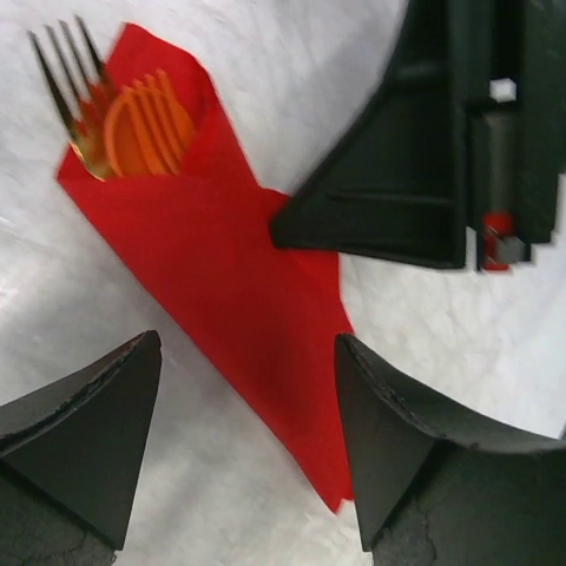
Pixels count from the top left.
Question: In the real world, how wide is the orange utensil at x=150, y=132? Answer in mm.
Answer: 34 mm

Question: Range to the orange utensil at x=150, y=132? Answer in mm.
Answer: 178 mm

